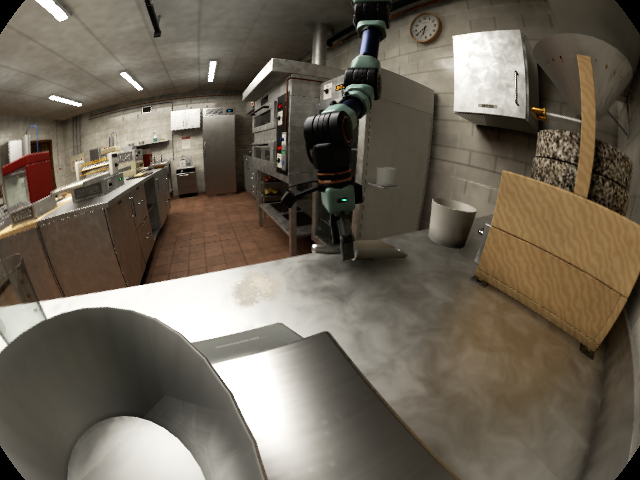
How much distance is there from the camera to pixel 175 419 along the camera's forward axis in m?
0.074

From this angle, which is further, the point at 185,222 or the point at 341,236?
the point at 185,222

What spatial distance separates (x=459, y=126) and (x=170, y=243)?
10.497ft

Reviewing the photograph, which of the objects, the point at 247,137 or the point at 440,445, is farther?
the point at 247,137

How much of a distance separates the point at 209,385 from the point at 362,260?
0.447m

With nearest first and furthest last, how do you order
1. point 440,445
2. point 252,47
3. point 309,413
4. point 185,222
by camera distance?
point 309,413
point 440,445
point 252,47
point 185,222

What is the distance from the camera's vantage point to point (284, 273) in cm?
43.2

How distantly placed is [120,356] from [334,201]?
0.371 metres

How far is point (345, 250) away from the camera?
43.2 cm

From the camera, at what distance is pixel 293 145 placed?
5.384 feet

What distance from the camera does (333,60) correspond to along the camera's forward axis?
2235 millimetres

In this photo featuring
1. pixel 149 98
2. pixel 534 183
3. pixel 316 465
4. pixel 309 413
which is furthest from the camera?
pixel 149 98

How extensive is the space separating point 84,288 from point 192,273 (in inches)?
41.38

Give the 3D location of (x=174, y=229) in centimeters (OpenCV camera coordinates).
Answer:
(-213.6, -15.4, 290.1)

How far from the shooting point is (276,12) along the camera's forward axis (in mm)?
1467

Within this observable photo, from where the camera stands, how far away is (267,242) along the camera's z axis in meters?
2.632

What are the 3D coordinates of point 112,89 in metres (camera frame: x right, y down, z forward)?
(-3.898, -2.827, 2.346)

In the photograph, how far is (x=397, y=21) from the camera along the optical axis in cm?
129.0

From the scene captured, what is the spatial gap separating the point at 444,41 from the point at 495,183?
1.106 metres

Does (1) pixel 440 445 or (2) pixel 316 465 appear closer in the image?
(2) pixel 316 465

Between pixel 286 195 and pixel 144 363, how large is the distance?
35.8 centimetres

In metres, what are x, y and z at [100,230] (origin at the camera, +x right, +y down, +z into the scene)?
(-1.465, -0.063, 1.032)

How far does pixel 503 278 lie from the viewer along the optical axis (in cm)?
36.1
